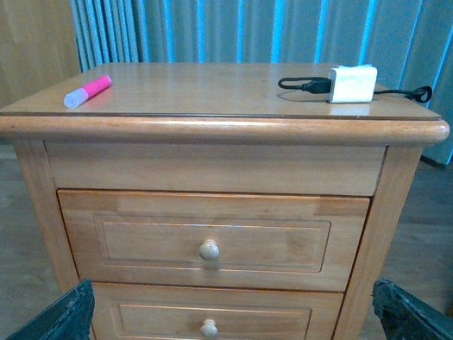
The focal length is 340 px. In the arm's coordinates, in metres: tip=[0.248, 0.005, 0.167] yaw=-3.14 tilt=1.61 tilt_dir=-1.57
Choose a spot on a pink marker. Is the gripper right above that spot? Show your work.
Pink marker: at (89, 91)
Going straight down, the gripper lands: below the image
Gap right in the image: about -0.145 m
Gap up in the image: about 0.355 m
Image right, in the arm's axes = (cos(yaw), sin(yaw)) = (cos(-3.14), sin(-3.14)) = (-1.000, -0.002)
Image up, in the arm's axes = (-sin(yaw), cos(yaw)) = (0.002, -1.000)
Move = gap right * image right + gap up * image up = -0.145 * (-1.000, -0.002) + 0.355 * (0.002, -1.000) = (0.146, -0.355) m
Goal = tip + move = (0.248, 0.005) + (0.146, -0.355) = (0.394, -0.350) m
Distance to move = sqrt(0.146^2 + (-0.355)^2) = 0.384 m
Lined up (within 0.02 m)? 0.384 >= 0.02, so no
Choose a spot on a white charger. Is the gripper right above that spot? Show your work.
White charger: at (353, 84)
Going straight down, the gripper lands: below the image
Gap right in the image: about 0.158 m
Gap up in the image: about 0.319 m
Image right, in the arm's axes = (cos(yaw), sin(yaw)) = (cos(-3.14), sin(-3.14)) = (-1.000, -0.002)
Image up, in the arm's axes = (-sin(yaw), cos(yaw)) = (0.002, -1.000)
Move = gap right * image right + gap up * image up = 0.158 * (-1.000, -0.002) + 0.319 * (0.002, -1.000) = (-0.157, -0.319) m
Goal = tip + move = (0.248, 0.005) + (-0.157, -0.319) = (0.091, -0.314) m
Distance to move = sqrt((-0.157)^2 + (-0.319)^2) = 0.356 m
Lined up (within 0.02 m)? 0.356 >= 0.02, so no
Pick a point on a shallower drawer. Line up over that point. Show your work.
Shallower drawer: at (213, 322)
Going straight down, the gripper lands: below the image
Gap right in the image: about -0.001 m
Gap up in the image: about 0.300 m
Image right, in the arm's axes = (cos(yaw), sin(yaw)) = (cos(-3.14), sin(-3.14)) = (-1.000, -0.002)
Image up, in the arm's axes = (-sin(yaw), cos(yaw)) = (0.002, -1.000)
Move = gap right * image right + gap up * image up = -0.001 * (-1.000, -0.002) + 0.300 * (0.002, -1.000) = (0.002, -0.300) m
Goal = tip + move = (0.248, 0.005) + (0.002, -0.300) = (0.250, -0.295) m
Distance to move = sqrt(0.002^2 + (-0.300)^2) = 0.300 m
Lined up to begin with (within 0.02 m)? 0.300 >= 0.02, so no
